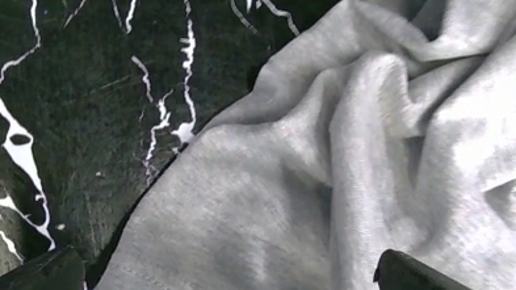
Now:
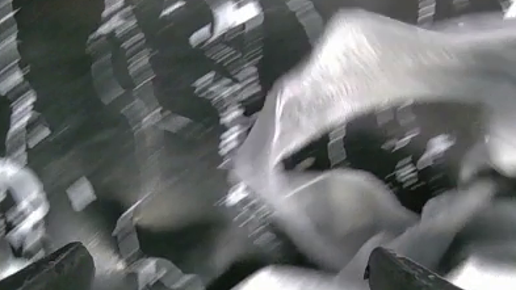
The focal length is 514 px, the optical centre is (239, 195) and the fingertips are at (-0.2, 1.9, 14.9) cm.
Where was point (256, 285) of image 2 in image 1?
[340, 17]
